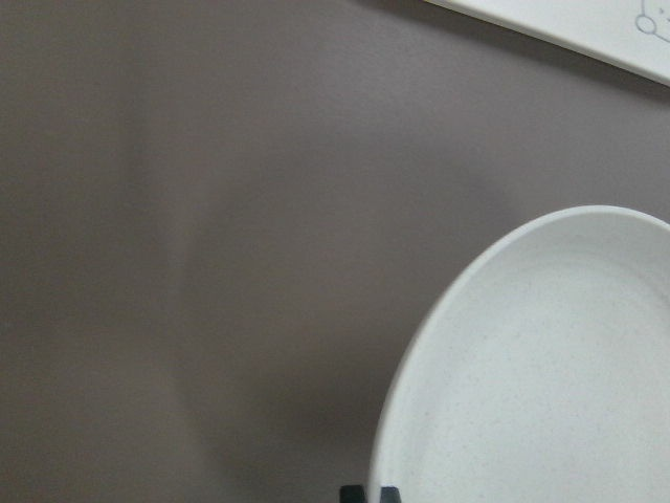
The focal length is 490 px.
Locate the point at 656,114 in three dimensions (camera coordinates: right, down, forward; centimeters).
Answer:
(21.4, -9.3, 32.3)

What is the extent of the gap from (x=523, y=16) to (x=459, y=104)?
0.064 m

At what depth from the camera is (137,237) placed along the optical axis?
20.8 centimetres

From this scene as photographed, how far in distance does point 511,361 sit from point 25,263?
0.198 metres

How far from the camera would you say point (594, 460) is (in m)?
0.207

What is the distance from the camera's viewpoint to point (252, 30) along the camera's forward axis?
228mm

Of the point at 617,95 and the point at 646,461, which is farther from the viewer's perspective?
the point at 617,95

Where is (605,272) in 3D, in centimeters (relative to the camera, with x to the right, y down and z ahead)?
(11.4, 0.8, 20.5)

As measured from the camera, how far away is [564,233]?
0.627 feet

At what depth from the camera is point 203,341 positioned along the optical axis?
216 millimetres

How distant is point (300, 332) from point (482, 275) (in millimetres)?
91

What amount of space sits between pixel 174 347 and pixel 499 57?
0.766ft

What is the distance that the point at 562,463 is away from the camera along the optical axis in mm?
202

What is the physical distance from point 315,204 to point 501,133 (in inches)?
4.76

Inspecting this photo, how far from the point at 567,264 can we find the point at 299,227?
0.388 ft

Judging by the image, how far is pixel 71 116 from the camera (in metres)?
0.200

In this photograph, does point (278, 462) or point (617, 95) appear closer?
point (278, 462)

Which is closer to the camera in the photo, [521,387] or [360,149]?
[521,387]

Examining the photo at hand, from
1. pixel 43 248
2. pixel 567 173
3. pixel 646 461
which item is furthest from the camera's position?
pixel 567 173

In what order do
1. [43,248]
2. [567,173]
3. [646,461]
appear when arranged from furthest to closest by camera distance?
[567,173] → [646,461] → [43,248]

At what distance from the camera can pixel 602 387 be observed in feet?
0.691

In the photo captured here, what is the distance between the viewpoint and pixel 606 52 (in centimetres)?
30.1

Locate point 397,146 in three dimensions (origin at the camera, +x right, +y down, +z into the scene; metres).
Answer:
(0.032, -0.056, 0.254)
